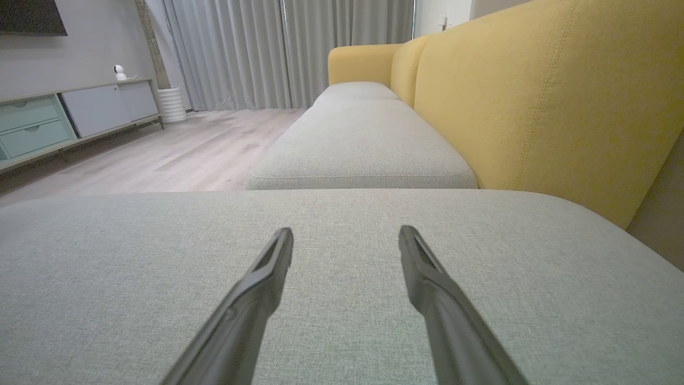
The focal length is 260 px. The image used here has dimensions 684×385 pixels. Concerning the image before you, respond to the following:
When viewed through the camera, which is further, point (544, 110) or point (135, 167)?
point (135, 167)

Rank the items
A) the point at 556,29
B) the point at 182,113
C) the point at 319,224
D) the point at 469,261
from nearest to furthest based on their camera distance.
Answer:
the point at 469,261
the point at 319,224
the point at 556,29
the point at 182,113

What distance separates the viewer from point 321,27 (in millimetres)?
3087

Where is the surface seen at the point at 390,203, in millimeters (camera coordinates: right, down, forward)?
(69, -15, 378)

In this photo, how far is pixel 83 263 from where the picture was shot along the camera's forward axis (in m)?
0.27

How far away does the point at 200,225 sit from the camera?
1.080 feet

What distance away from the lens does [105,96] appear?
2.01 m

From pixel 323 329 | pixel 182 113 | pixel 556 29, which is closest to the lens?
pixel 323 329

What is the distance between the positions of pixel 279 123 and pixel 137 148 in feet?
4.15

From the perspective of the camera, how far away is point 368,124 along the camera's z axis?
33.96 inches

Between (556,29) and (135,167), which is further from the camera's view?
(135,167)

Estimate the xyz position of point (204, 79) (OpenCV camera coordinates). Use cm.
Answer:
(-182.2, -178.0, 344.1)

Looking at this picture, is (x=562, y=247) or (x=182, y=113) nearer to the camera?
(x=562, y=247)

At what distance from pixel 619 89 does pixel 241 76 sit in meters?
3.82

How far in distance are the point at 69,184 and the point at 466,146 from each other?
2134 millimetres

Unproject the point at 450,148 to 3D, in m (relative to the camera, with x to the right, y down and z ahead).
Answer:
(0.286, -0.174, 0.694)

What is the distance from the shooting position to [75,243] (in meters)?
0.31

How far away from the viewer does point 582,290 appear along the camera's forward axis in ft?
0.75

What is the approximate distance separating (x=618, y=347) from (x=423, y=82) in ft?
4.29

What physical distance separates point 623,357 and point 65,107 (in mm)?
2739

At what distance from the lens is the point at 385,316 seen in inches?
8.26

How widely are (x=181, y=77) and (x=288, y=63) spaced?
4.781 feet

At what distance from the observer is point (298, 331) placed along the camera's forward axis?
0.20 metres
